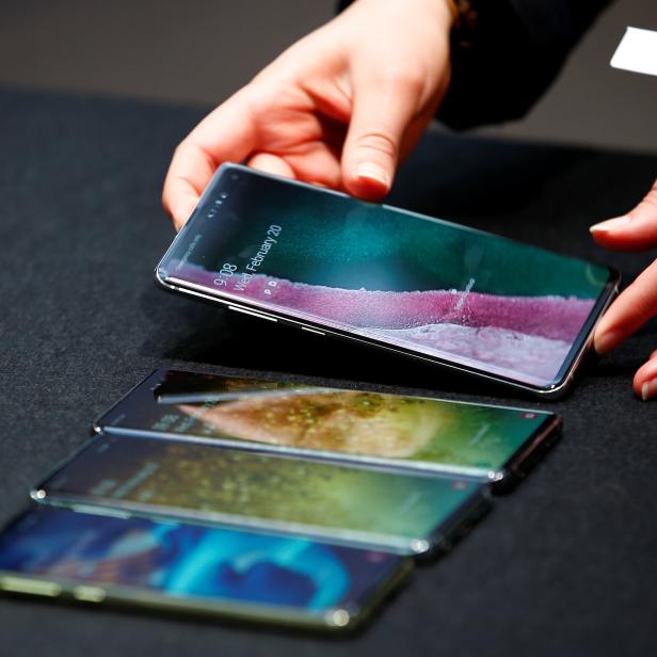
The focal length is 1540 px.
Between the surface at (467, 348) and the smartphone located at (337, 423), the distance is 0.06 m.
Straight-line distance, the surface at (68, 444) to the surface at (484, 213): 0.27 m.
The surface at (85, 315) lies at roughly 0.60 m from the camera.
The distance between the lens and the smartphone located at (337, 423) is 0.49 m.
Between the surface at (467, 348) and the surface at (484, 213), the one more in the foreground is the surface at (467, 348).
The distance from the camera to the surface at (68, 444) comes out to 0.50 m.
